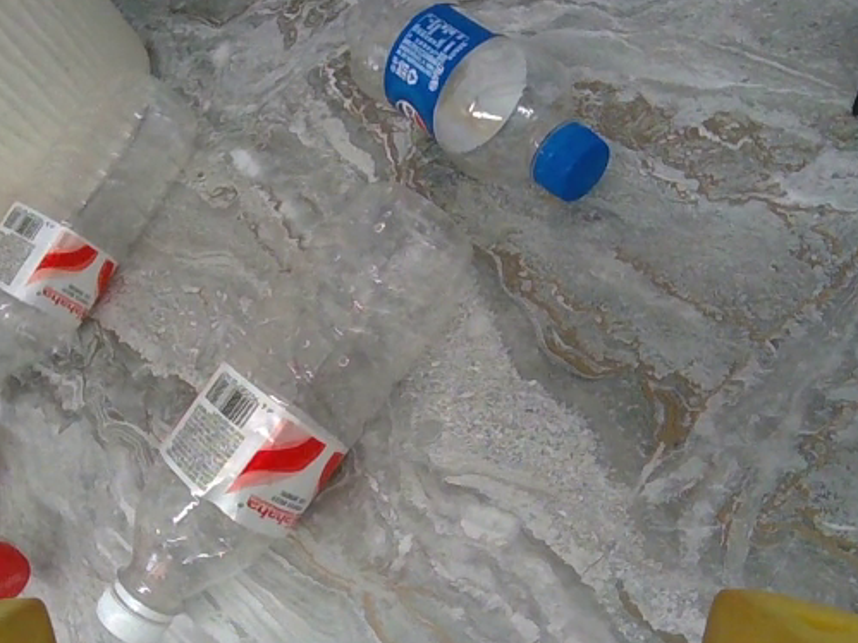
If a robot sorting these two by position mixed up its rule and ordered them left-to-right instead of right-to-left, which comes first, the blue cap at (571,159) or the bottle at (312,365)? Answer: The bottle
If this image were projected onto a thin translucent screen, which side of the bottle at (312,365) would the blue cap at (571,159) seem to be on, right or left, to someone standing beside the projector? Answer: Right
